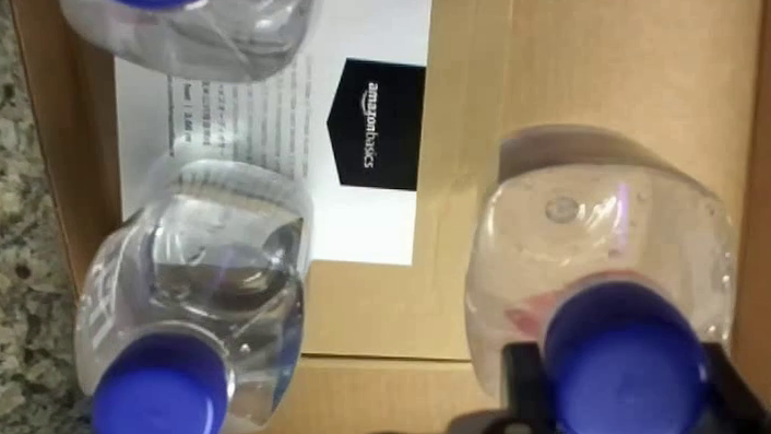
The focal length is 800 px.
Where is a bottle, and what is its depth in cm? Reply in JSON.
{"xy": [199, 274], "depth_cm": 25.3}
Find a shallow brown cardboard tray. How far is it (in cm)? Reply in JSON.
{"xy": [626, 31], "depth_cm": 37.2}
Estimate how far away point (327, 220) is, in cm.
35.9
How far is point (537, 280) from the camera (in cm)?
18.9
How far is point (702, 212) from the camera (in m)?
0.192
